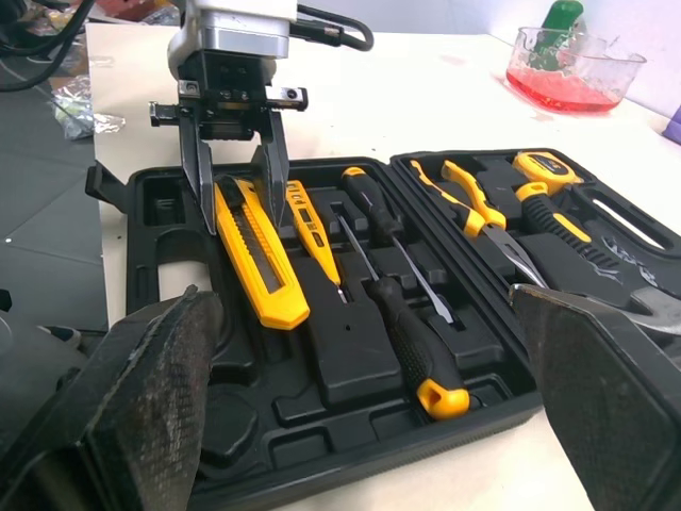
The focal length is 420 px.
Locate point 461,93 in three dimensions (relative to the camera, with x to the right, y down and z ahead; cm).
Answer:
(17.4, -23.2, 59.2)

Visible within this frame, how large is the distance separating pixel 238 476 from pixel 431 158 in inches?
11.29

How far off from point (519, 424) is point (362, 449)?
84mm

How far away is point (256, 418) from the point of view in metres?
0.174

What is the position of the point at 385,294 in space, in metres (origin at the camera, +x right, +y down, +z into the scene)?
(0.025, 0.021, 0.230)

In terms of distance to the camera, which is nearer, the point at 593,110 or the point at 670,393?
the point at 670,393

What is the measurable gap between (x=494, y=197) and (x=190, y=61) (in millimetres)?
232

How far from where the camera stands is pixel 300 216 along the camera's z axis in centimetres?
27.9

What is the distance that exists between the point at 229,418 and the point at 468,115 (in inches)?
19.05

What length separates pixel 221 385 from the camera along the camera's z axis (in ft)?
0.610

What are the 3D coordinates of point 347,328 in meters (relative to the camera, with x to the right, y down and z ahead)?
(0.004, 0.037, 0.213)

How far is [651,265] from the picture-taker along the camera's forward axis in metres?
0.287

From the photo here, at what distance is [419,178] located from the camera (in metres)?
0.327

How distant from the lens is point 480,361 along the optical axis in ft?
0.694

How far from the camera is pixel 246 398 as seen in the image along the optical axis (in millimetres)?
183

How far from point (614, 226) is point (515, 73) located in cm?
42.2

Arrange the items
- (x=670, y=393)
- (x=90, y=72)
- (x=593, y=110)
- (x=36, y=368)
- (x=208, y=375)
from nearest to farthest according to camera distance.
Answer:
(x=670, y=393) < (x=208, y=375) < (x=36, y=368) < (x=90, y=72) < (x=593, y=110)

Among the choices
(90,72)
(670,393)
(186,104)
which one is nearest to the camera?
(670,393)

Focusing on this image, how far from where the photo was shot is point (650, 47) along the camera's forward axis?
64.1cm

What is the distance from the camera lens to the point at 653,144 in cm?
54.9

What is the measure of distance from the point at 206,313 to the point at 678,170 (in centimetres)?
60.3

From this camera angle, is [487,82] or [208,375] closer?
[208,375]

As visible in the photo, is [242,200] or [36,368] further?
[36,368]
